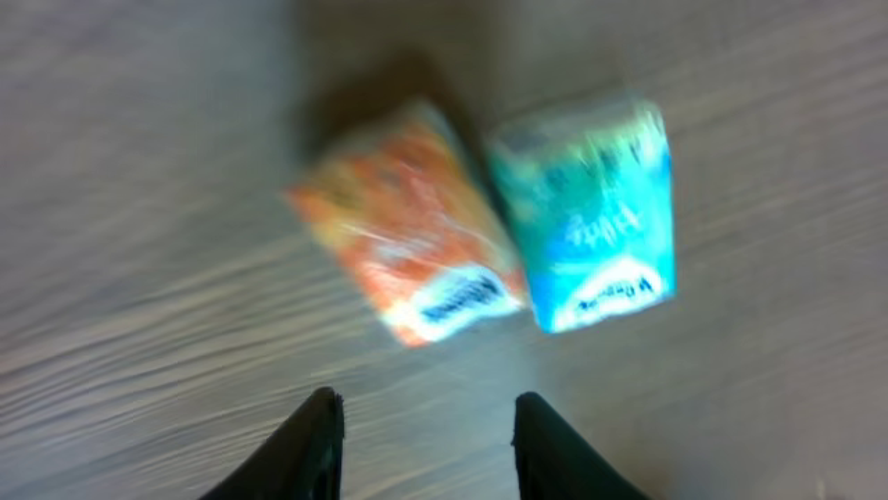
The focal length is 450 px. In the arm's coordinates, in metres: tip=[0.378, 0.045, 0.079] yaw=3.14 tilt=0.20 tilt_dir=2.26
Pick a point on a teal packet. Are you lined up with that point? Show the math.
Teal packet: pixel (580, 161)
Going straight down, the gripper lands at: (416, 256)
Error right in the picture ~ 0.049 m
Error up in the picture ~ 0.029 m
Picture right, in the arm's axes = (cos(yaw), sin(yaw)) = (cos(3.14), sin(3.14)) = (-1.000, 0.002)
Picture up, in the arm's axes = (-sin(yaw), cos(yaw)) = (-0.002, -1.000)
Move = error right * picture right + error up * picture up = 0.049 * (-1.000, 0.002) + 0.029 * (-0.002, -1.000) = (-0.049, -0.029) m
Goal = tip + move = (0.378, 0.045) + (-0.049, -0.029) = (0.329, 0.016) m
Distance to move = sqrt((-0.049)**2 + (-0.029)**2) = 0.057 m
Lined up (within 0.02 m)? 0.057 >= 0.02, so no
